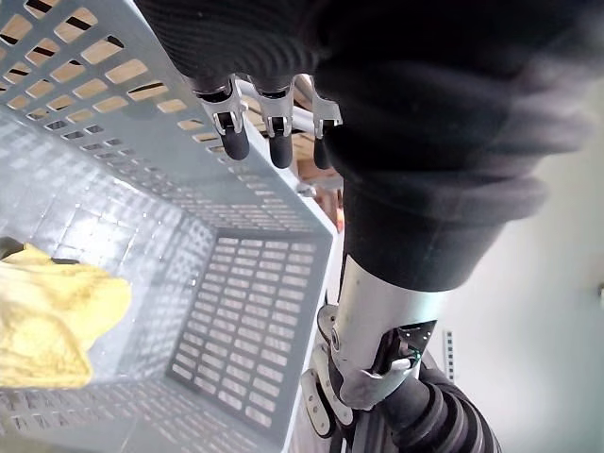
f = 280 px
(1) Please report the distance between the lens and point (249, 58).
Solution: Around 8.2 centimetres
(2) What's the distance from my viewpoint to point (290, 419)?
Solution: Around 30.8 centimetres
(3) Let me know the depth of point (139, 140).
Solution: Around 24.4 centimetres
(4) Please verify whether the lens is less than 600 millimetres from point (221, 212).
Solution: Yes
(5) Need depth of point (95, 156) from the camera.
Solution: Around 28.2 centimetres
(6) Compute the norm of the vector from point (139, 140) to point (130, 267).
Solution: Around 15.8 centimetres
